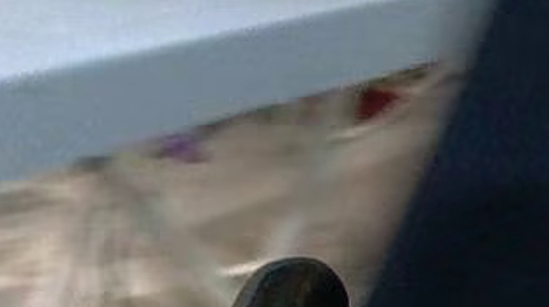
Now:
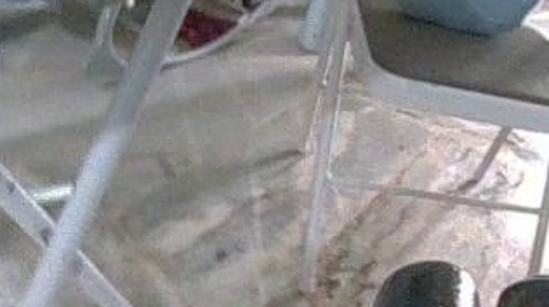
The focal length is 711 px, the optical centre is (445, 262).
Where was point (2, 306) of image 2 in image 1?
out of view
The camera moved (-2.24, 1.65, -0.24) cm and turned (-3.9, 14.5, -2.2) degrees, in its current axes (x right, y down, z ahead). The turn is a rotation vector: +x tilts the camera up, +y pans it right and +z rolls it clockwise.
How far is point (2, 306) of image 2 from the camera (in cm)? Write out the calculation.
In image 1: out of view, so can't triangulate
Depth by eye ~ 92.4 cm
